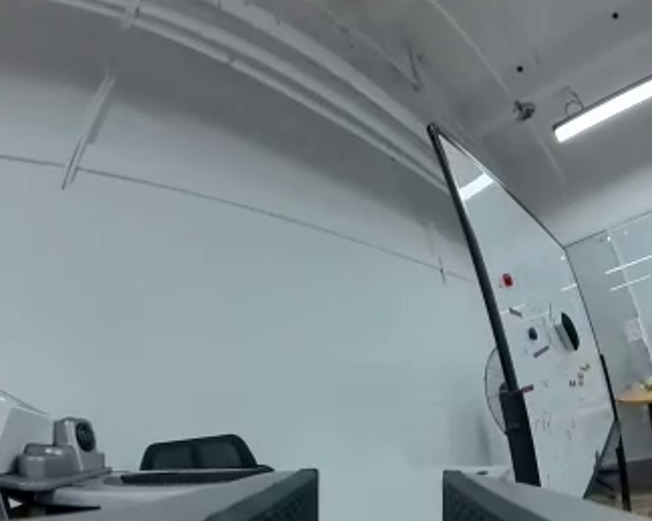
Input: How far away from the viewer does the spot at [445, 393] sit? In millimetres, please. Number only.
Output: 1886
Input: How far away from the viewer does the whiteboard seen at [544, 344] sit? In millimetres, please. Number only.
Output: 556
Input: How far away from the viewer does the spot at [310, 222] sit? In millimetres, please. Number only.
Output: 1856
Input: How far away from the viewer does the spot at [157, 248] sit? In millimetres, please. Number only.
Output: 1255
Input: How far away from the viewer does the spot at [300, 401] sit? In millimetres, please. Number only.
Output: 1281
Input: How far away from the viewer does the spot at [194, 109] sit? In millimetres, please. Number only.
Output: 1707
